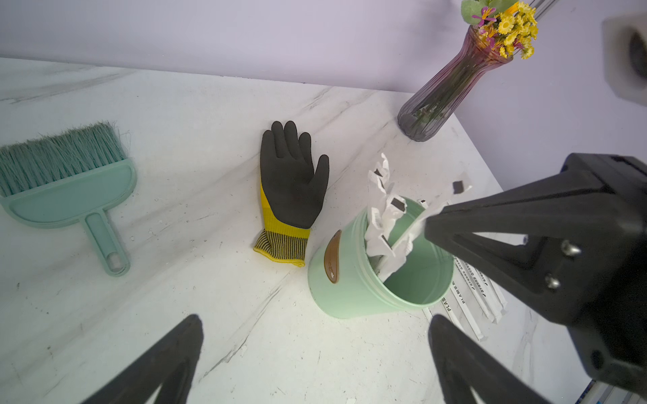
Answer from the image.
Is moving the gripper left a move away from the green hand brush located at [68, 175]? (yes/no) No.
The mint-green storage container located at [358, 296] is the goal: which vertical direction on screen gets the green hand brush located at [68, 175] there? down
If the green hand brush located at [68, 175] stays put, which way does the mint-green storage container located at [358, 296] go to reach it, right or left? left
